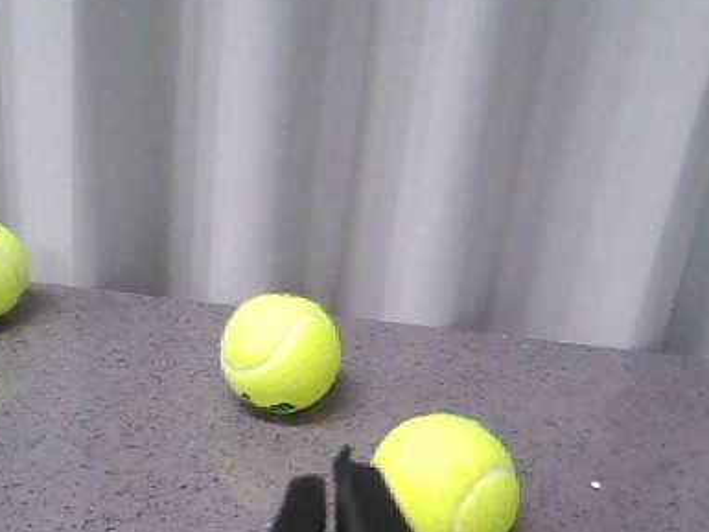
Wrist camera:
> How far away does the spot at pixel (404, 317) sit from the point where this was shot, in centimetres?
I'd estimate 65.8 centimetres.
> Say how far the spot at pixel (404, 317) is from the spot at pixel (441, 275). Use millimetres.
Close to 43 millimetres.
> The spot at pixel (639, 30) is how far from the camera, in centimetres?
Somewhere near 59.4 centimetres.
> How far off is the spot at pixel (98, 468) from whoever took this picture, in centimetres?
Maybe 44.5 centimetres.
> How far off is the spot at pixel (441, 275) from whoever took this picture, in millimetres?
643 millimetres or so.
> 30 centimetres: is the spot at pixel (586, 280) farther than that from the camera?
yes
